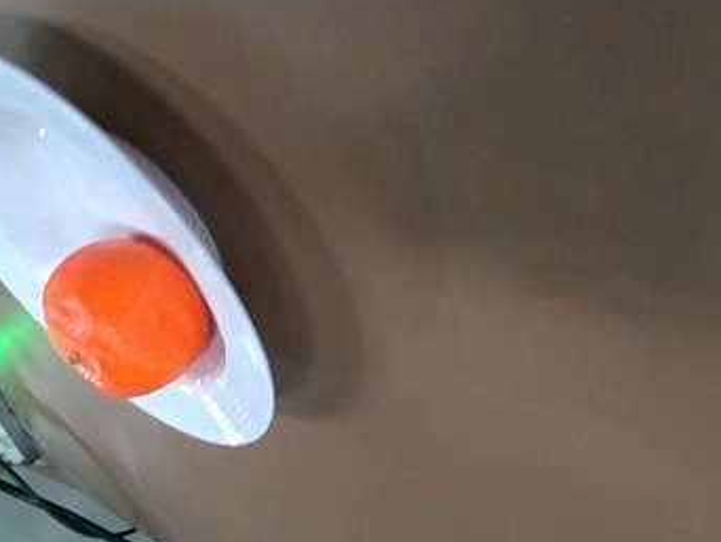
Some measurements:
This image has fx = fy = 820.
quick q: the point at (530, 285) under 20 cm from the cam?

no

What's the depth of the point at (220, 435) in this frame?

approx. 39.2 cm

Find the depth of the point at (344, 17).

approx. 22.2 cm

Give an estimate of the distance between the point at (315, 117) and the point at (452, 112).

approx. 5.3 cm

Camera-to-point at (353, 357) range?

approx. 33.8 cm

